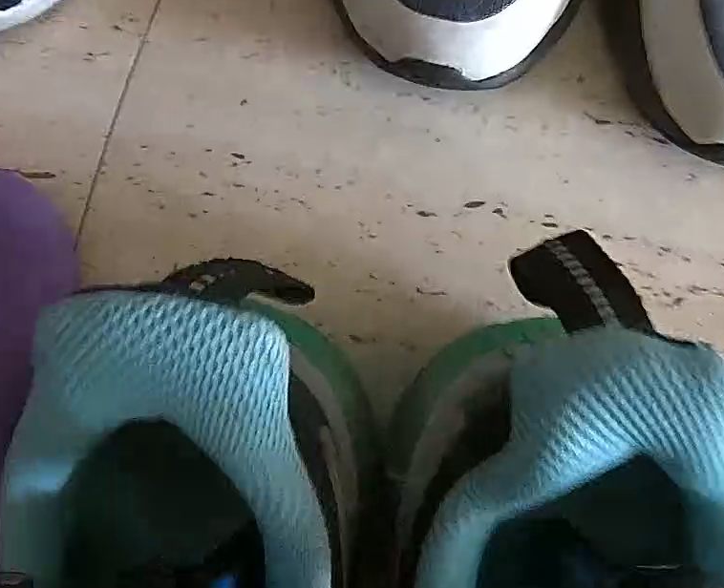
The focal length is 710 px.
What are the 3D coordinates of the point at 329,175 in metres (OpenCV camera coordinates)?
(-0.012, -0.042, 0.249)

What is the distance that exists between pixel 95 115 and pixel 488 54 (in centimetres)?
15.4

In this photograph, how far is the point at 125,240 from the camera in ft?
0.833

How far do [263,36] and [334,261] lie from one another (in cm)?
9.6

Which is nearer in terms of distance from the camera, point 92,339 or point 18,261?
point 92,339

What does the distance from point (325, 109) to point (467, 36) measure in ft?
0.204

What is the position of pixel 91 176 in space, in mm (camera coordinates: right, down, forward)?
(-105, -47, 261)

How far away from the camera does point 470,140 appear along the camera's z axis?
0.807 feet

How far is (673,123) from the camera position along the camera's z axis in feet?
0.733

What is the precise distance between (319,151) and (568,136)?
0.089m

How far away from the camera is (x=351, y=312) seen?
0.240m

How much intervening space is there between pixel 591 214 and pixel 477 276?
4.6cm

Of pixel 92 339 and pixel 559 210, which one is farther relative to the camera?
pixel 559 210

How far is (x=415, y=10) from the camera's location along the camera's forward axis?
0.706 ft

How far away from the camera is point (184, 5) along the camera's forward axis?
27.0cm

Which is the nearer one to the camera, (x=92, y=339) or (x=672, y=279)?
(x=92, y=339)

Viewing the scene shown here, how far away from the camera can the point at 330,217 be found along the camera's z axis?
247 mm

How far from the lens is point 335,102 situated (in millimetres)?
254

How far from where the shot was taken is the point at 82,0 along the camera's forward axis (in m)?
0.277

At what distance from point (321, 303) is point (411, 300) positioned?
30 mm

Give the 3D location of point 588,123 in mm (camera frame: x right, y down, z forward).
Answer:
(81, -63, 243)
